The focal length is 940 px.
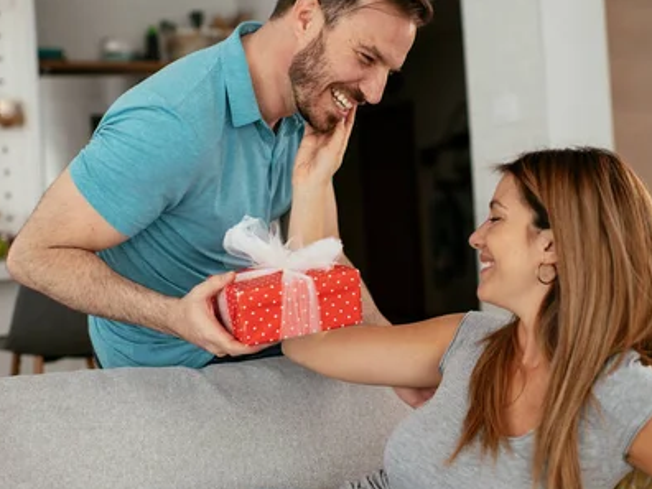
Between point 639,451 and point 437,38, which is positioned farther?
point 437,38

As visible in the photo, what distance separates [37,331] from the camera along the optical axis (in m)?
3.59

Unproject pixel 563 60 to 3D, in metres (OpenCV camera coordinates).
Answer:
(0.94, -0.73, 3.71)

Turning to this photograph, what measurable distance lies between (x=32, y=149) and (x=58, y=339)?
84.5 inches

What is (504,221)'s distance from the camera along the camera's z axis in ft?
5.13

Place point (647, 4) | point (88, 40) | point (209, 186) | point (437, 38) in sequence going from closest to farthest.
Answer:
point (209, 186) → point (647, 4) → point (88, 40) → point (437, 38)

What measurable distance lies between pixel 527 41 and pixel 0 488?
2.84 metres

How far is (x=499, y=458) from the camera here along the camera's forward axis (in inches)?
56.2

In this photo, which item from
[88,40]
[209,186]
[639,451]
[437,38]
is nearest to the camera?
[639,451]

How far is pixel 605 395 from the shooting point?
4.62 ft

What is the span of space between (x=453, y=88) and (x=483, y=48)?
3349 mm

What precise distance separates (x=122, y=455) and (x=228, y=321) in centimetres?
36

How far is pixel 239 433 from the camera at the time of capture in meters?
1.73

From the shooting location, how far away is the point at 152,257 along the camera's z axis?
5.94 feet

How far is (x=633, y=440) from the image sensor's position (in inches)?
53.9

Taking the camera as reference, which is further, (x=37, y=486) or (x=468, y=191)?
(x=468, y=191)

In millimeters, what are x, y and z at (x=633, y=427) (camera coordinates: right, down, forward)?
(450, 268, 1365)

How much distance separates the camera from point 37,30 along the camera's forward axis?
5911 mm

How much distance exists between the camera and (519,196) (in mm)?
1555

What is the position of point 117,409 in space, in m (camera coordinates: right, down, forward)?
(-0.37, 0.29, 1.68)

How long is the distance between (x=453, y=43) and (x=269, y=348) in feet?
18.9

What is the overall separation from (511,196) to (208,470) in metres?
0.72

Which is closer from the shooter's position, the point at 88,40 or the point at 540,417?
the point at 540,417
